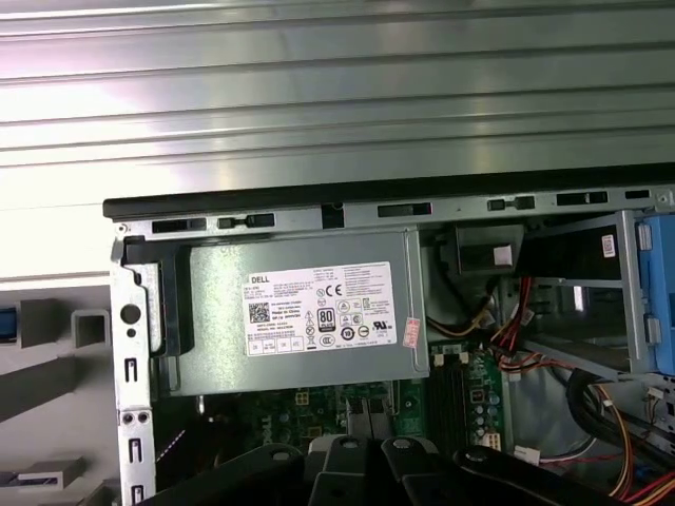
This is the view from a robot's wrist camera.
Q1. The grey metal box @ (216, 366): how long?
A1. about 11.8 centimeters

